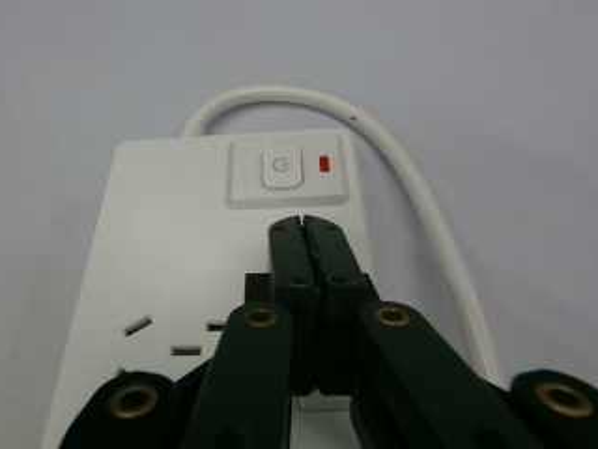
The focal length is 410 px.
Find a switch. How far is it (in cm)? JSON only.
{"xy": [283, 156], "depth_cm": 13.4}
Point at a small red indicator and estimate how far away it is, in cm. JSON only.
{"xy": [324, 158], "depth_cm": 13.3}
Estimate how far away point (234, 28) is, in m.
0.22
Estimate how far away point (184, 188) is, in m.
0.13
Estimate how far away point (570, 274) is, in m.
0.13
